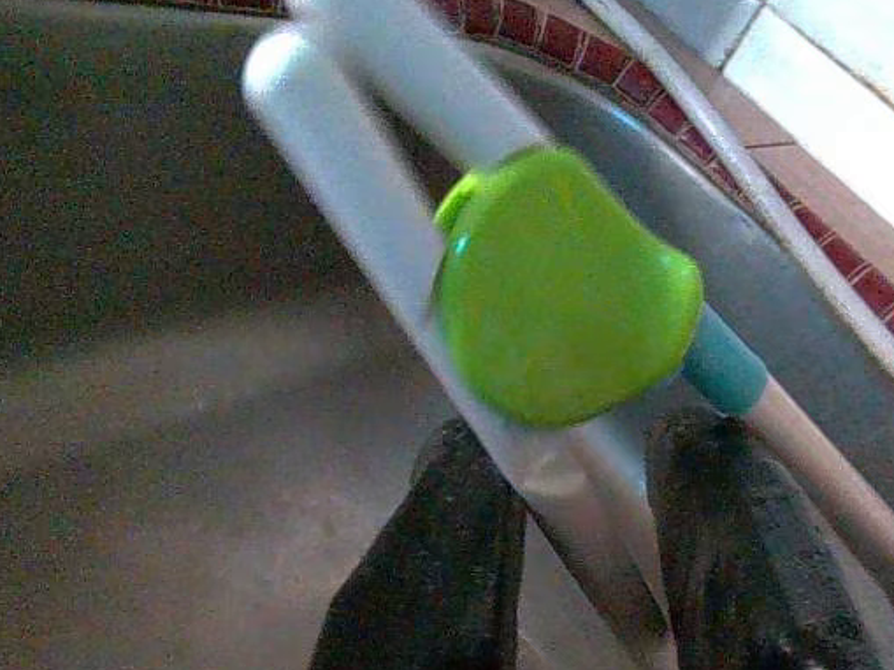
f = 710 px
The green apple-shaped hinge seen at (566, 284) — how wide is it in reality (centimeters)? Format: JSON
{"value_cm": 2.7}
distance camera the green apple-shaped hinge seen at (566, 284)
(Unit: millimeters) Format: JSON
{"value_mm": 67}
